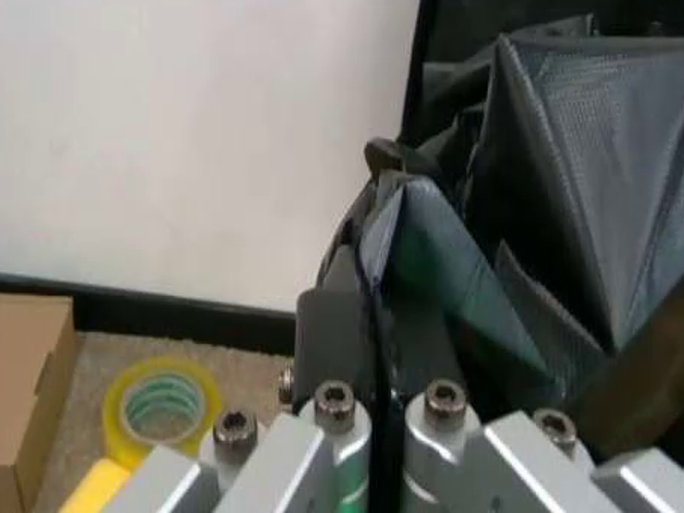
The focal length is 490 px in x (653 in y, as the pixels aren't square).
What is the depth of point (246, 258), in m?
0.53
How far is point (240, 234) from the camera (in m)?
0.53
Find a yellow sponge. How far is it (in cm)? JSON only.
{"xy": [104, 476], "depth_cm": 42.0}
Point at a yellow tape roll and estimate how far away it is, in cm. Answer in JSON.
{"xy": [172, 385], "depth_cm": 48.7}
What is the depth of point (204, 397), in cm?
47.5
